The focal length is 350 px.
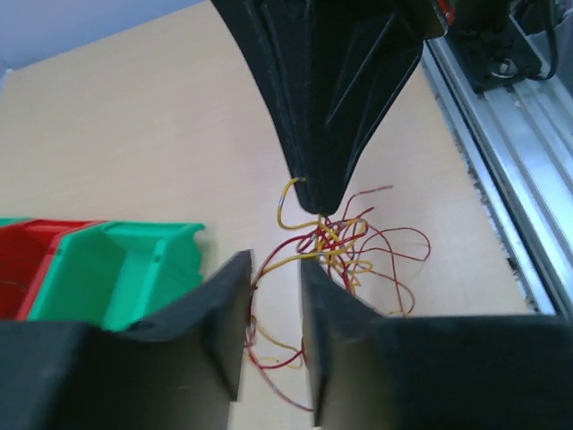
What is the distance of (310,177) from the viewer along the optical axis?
13.8 cm

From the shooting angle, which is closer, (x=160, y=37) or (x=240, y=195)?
(x=240, y=195)

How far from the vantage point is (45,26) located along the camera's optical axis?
0.63 meters

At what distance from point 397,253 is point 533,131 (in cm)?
18.4

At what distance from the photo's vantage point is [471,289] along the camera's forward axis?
11.64 inches

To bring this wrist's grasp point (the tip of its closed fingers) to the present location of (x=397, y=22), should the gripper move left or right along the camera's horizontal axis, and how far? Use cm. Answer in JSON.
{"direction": "right", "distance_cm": 4.6}

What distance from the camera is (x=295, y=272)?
34.5cm

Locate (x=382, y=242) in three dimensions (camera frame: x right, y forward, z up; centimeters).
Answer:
(8.9, 33.4, -2.1)

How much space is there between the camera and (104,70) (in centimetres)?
58.9

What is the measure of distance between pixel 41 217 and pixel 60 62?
341 mm

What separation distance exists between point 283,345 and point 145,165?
0.989 ft

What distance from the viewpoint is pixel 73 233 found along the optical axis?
0.34 metres

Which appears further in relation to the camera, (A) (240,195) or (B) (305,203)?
(A) (240,195)

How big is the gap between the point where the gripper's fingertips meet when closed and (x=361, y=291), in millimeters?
183

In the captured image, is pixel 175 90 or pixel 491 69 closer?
pixel 491 69

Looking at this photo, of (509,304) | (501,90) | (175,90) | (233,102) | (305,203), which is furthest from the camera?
(175,90)

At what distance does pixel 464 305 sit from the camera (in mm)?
291

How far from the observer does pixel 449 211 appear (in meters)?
0.33

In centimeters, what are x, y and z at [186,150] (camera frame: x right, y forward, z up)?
(-13.4, 45.6, 9.0)

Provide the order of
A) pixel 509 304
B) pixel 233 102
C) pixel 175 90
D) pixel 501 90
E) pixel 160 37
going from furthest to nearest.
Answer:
pixel 160 37, pixel 175 90, pixel 233 102, pixel 501 90, pixel 509 304

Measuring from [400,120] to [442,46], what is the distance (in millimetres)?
115

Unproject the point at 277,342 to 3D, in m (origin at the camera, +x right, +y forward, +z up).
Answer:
(-0.011, 0.319, -0.112)

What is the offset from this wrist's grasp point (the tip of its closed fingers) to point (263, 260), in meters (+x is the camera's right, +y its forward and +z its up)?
(-0.020, 0.209, -0.025)

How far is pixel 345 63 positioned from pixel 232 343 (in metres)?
0.10

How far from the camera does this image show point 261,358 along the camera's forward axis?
0.32 metres

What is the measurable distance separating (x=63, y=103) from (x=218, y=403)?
65.1 cm

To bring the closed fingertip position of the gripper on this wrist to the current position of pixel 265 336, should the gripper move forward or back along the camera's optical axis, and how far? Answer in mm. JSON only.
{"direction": "forward", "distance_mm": 176}
